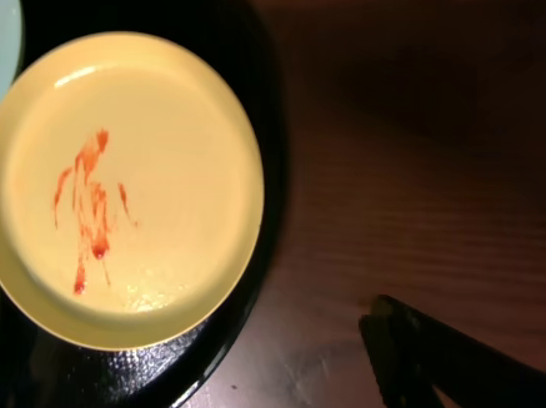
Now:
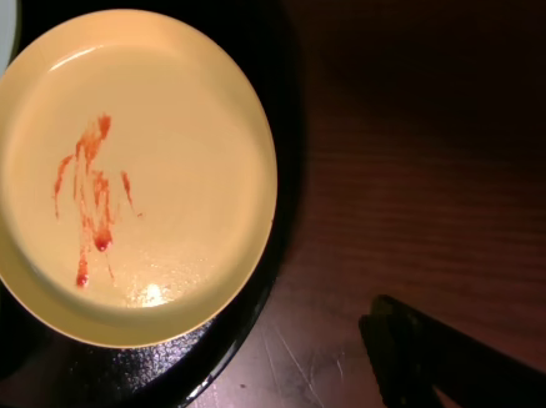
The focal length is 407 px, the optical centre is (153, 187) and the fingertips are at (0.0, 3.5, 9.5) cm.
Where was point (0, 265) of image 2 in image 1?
[1, 273]
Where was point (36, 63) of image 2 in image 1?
[39, 82]
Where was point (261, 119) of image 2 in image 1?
[250, 134]
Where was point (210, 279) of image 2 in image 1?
[202, 284]
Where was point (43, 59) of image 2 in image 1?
[45, 78]
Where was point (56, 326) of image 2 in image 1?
[55, 331]
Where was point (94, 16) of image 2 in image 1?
[94, 38]
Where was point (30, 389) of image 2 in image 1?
[29, 395]
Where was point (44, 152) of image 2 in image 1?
[44, 165]
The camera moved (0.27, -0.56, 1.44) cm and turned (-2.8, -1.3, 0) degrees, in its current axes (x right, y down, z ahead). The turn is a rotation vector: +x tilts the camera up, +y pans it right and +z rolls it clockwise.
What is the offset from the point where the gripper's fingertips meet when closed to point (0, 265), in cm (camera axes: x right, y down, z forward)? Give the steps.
Match in image 1: (1, 273)
Lens distortion: small
Without the rotation = (1, 273) rotated by (2.8, 1.3, 0) degrees = (13, 252)
Shift in x = 13 - 0 = 13 px
Pixels from centre = 13 - 153 = -140 px
Depth = (focal length * move right - pixels from centre * move ahead) / shift = (407 * 0.27 - (-140) * 1.44) / 13 = (109.89 - (-201.6)) / 13 = 311.49 / 13 = 24.0 cm
Right of the camera = (x - centre x) * depth / focal length = (0 - 153) * 24.0 / 407 = -9.0 cm
Down from the camera = (y - centre y) * depth / focal length = (265 - 187) * 24.0 / 407 = 4.6 cm
Offset = (right, down, depth) - fingertips = (-9.0, 4.6, 24.0) - (0.0, 3.5, 9.5) = (-9.0, 1.1, 14.5) cm
Would the fingertips close on that exact spot? no
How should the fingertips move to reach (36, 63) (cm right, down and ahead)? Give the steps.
Match in image 1: (39, 82)
Lens distortion: small
Without the rotation = (39, 82) rotated by (2.8, 1.3, 0) degrees = (47, 61)
Shift in x = 47 - 36 = 11 px
Pixels from centre = 47 - 153 = -106 px
Depth = (focal length * move right - pixels from centre * move ahead) / shift = (407 * 0.27 - (-106) * 1.44) / 11 = (109.89 - (-152.64)) / 11 = 262.53 / 11 = 23.9 cm
Right of the camera = (x - centre x) * depth / focal length = (36 - 153) * 23.9 / 407 = -6.9 cm
Down from the camera = (y - centre y) * depth / focal length = (63 - 187) * 23.9 / 407 = -7.3 cm
Offset = (right, down, depth) - fingertips = (-6.9, -7.3, 23.9) - (0.0, 3.5, 9.5) = (-6.9, -10.8, 14.4) cm
Would the fingertips close on that exact spot? no
